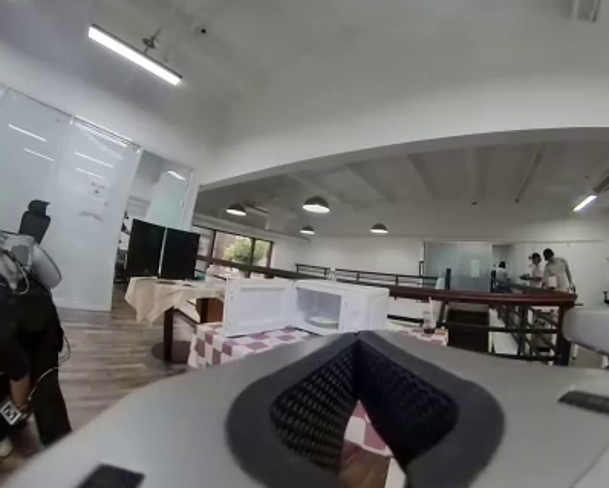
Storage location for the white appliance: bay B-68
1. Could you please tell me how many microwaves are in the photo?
One microwave.
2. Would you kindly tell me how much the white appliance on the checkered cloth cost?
Sorry, the photo can't show that.
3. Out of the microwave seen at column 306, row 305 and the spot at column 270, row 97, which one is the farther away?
the spot at column 270, row 97
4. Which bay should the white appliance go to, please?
Bay B-68.
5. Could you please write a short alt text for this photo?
A bright, open indoor space with an open white microwave on a checkered tablecloth, dark railings and hanging lamps.
